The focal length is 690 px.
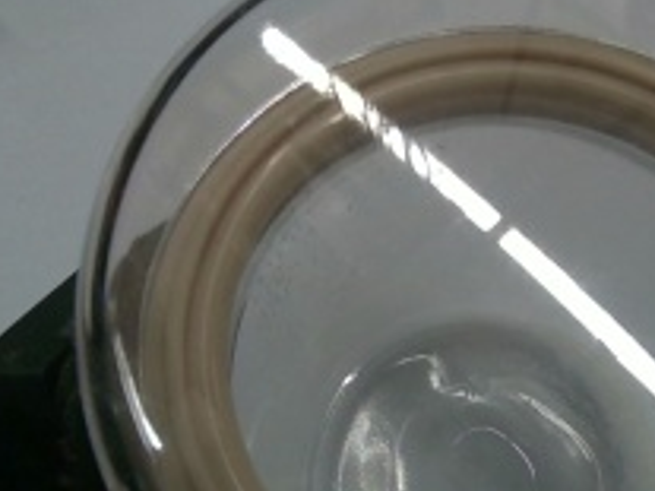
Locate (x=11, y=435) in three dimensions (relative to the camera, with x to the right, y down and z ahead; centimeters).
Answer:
(-3.1, 1.9, 7.6)

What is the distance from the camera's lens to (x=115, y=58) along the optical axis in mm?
249

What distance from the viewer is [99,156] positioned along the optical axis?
0.741 feet

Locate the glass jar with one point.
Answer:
(539,264)

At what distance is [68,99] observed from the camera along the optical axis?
0.793ft

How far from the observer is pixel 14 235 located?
21.4cm

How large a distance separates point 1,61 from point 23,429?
21.6 cm

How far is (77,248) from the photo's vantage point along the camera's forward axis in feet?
0.683

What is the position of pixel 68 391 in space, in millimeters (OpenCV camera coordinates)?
(-27, 15, 78)

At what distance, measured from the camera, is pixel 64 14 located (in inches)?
10.49

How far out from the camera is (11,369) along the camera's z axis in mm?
74

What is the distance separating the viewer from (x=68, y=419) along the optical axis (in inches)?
3.03
